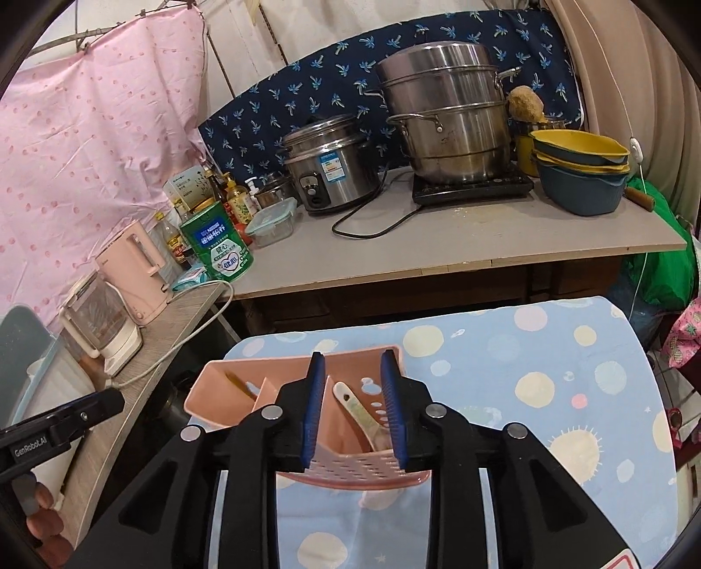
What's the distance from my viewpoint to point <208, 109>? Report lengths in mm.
Approximately 918 mm.
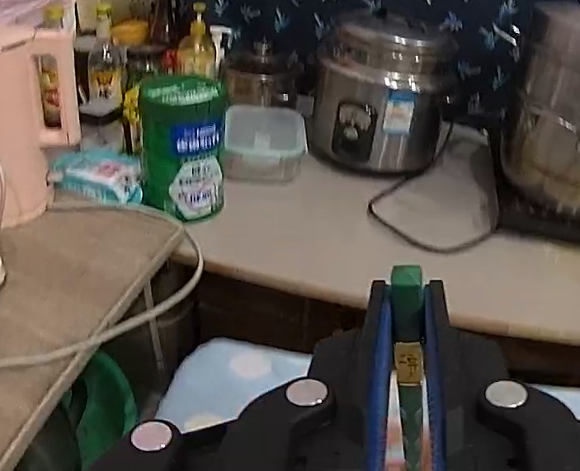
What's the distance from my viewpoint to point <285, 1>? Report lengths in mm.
Approximately 1081 mm.
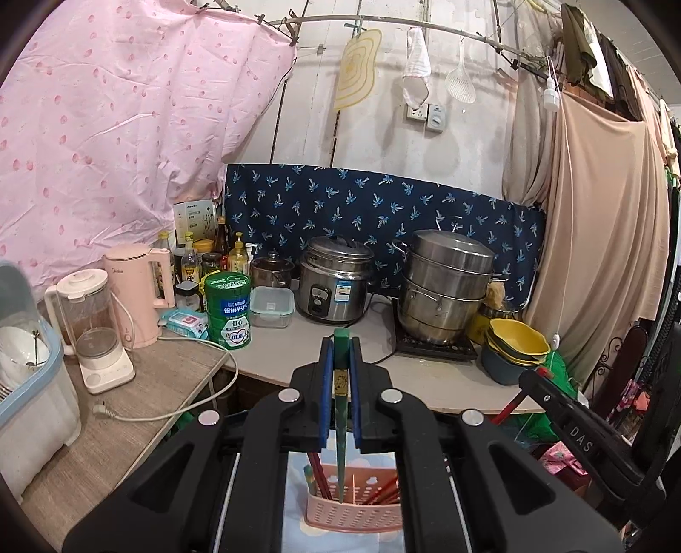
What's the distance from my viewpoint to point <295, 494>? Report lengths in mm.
Approximately 343 mm.
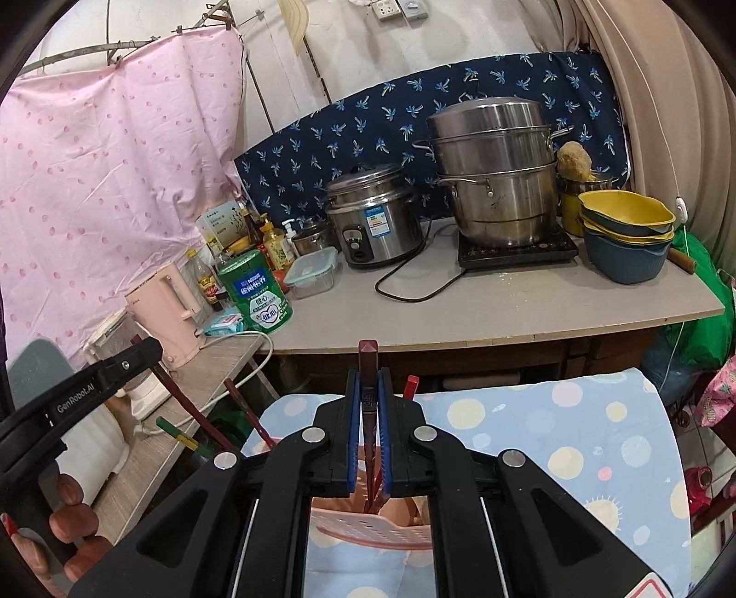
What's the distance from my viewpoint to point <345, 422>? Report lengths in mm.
Approximately 86 mm.
